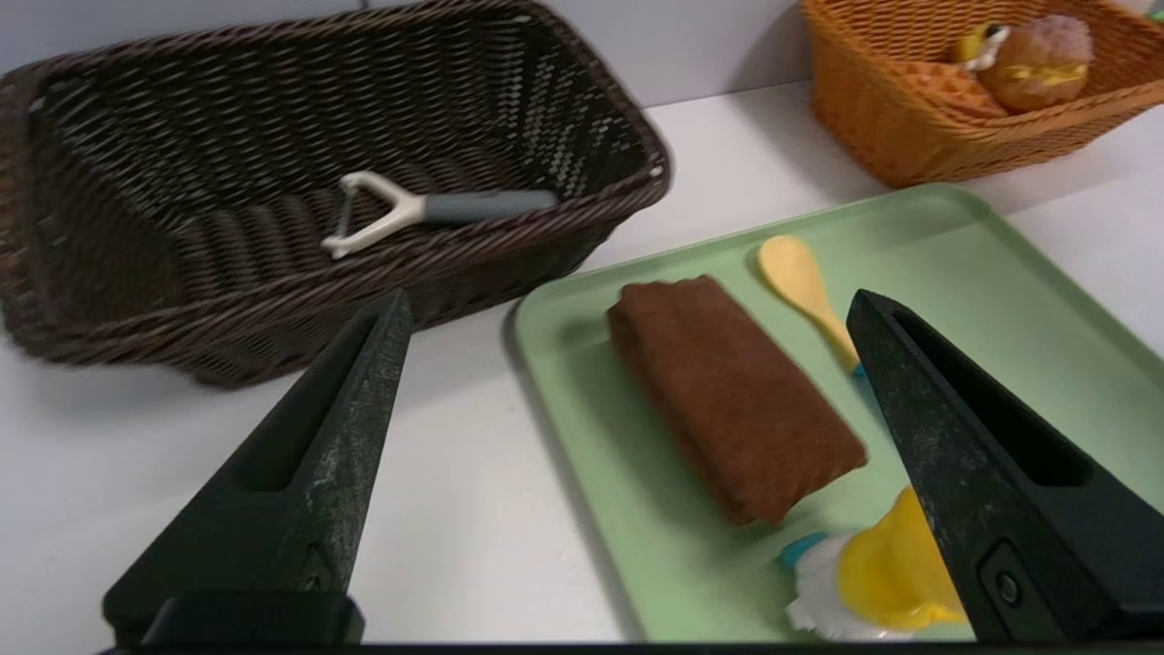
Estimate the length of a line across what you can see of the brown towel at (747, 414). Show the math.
Actual size ≈ 12.4 cm
Edge pixels: (655, 283), (804, 495)
Apparent size = √((804 − 655)² + (495 − 283)²) = 259 px
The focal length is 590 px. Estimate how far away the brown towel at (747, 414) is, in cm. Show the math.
Distance = focal length × actual size ÷ apparent size = 590 × 12.4 ÷ 259 = 28.2 cm
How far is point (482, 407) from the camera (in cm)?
32.5
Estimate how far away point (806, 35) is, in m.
0.515
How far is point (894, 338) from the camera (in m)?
0.102
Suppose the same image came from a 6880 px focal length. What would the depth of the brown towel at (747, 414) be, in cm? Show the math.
Distance = focal length × actual size ÷ apparent size = 6880 × 12.4 ÷ 259 = 329.4 cm
